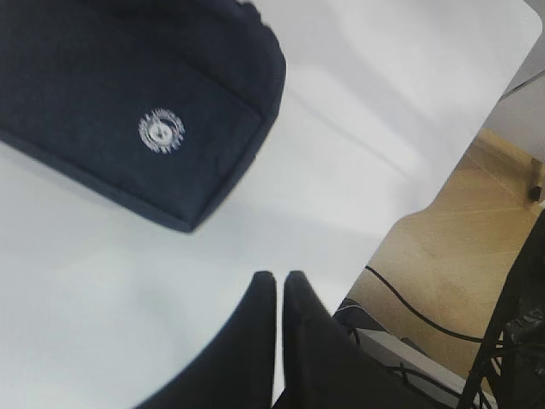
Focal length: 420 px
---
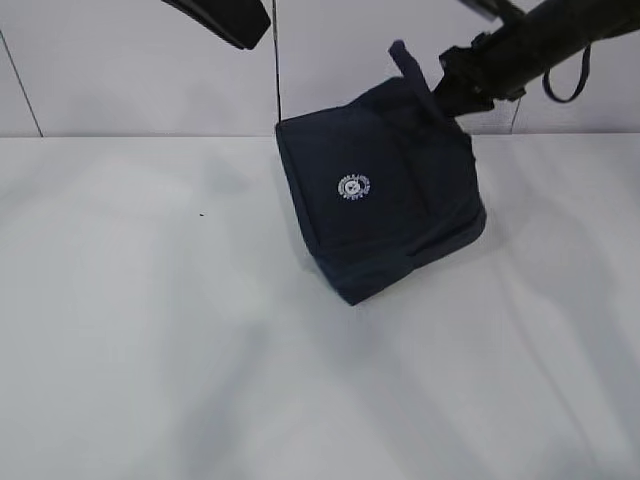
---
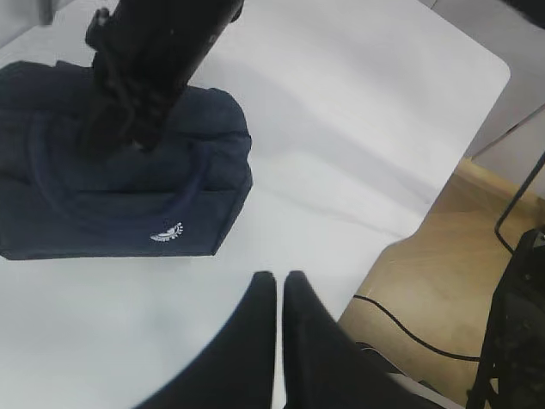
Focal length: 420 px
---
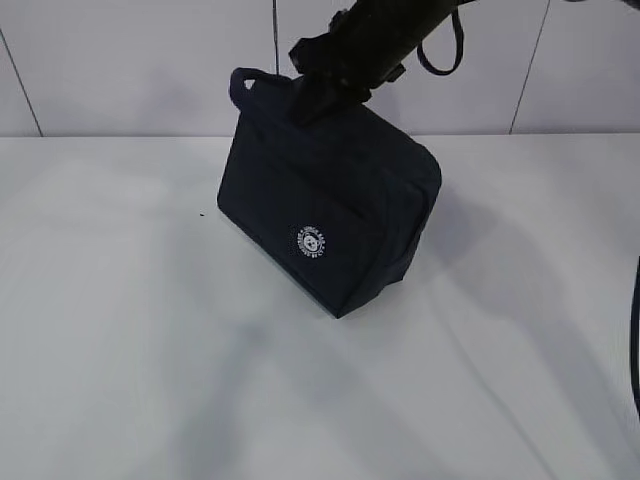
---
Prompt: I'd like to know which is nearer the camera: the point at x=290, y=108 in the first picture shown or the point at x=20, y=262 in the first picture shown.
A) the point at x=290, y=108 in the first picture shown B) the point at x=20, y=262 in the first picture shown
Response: B

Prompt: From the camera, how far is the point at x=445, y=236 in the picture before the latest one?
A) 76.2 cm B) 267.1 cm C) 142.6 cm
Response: C

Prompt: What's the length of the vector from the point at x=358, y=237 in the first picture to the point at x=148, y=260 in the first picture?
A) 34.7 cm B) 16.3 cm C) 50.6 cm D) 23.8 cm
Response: D

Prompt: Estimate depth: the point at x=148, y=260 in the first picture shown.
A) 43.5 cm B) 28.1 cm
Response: A

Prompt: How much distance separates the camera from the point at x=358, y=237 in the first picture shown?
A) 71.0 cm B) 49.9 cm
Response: B

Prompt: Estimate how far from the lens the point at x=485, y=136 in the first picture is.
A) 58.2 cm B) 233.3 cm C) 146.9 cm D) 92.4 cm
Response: C

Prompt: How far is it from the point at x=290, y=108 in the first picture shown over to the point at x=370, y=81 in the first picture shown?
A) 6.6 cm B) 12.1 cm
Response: B

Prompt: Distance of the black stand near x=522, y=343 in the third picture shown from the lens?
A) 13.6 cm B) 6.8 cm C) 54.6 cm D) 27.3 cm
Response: C

